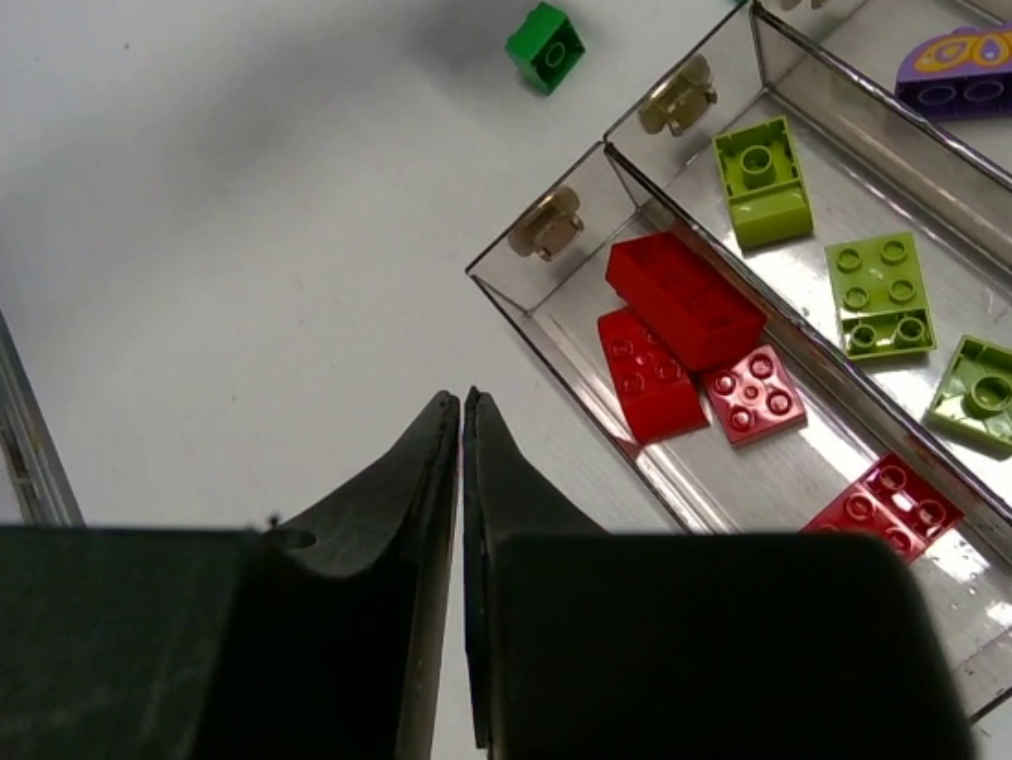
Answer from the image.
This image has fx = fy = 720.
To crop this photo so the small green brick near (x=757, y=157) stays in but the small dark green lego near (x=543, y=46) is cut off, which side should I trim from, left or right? left
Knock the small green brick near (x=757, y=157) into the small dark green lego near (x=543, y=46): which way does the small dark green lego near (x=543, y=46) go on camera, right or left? left
